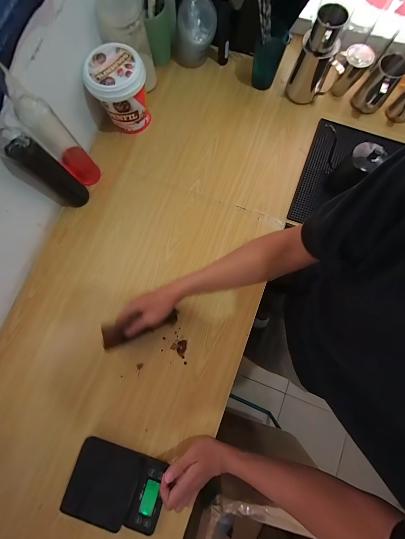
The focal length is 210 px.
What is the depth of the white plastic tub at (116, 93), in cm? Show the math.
Endpoints: (91, 51), (149, 124)
Physical span ≈ 23.1 cm
Apparent span = √((149 - 91)² + (124 - 51)²) = 93 px
Distance = focal length × physical span / apparent span = 210 × 23.1 / 93 = 52.2 cm
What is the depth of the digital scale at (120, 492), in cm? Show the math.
Endpoints: (72, 472), (161, 505)
Physical span ≈ 19.3 cm
Apparent span = √((161 - 72)² + (505 - 472)²) = 95 px
Distance = focal length × physical span / apparent span = 210 × 19.3 / 95 = 42.7 cm
